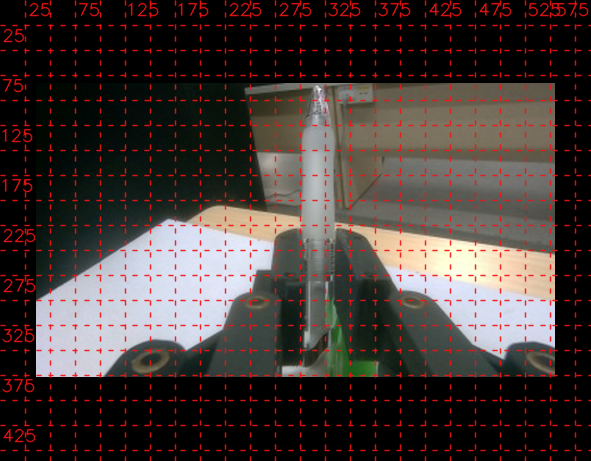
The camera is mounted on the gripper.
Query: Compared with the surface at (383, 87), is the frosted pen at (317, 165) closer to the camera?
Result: Yes.
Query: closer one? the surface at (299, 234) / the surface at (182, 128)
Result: The surface at (299, 234).
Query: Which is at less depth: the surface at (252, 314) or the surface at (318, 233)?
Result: The surface at (252, 314).
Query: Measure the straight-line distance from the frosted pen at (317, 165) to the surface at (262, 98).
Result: Approximately 185.3 cm.
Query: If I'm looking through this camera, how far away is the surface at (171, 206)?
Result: Approximately 105.2 cm.
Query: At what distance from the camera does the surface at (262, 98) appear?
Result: Approximately 177.0 cm.
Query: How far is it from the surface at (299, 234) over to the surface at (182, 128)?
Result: Approximately 111.6 cm.
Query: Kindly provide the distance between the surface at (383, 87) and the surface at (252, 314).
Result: Approximately 158.6 cm.
